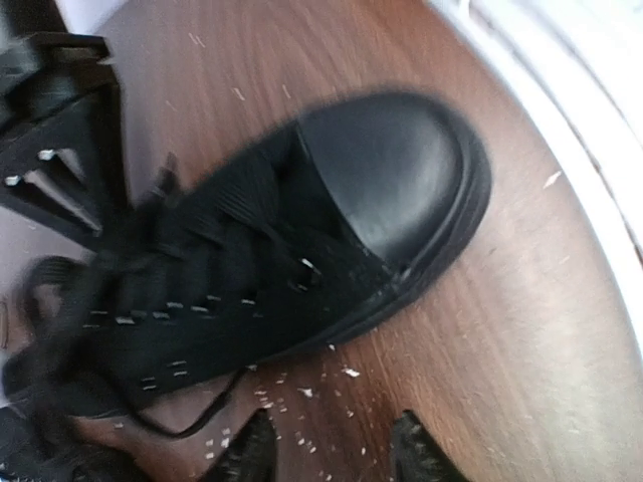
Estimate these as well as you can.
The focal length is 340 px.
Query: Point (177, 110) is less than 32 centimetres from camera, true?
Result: yes
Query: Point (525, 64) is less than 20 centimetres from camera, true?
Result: yes
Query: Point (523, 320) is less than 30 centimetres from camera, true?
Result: yes
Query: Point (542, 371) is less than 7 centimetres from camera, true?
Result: no
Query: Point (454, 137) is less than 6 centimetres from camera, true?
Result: no
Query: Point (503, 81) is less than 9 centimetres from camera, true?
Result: no
